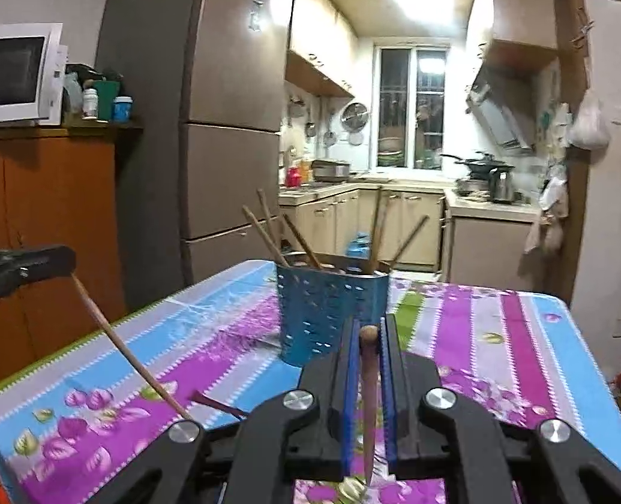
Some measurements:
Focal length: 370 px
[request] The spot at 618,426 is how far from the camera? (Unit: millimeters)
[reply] 283 mm
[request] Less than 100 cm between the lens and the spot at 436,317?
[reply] yes
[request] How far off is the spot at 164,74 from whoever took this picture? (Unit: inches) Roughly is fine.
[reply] 40 in
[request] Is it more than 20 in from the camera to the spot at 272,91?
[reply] yes
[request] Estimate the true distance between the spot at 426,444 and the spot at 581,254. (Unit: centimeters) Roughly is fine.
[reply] 166 cm
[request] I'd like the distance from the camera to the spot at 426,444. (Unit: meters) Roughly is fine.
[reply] 0.07 m
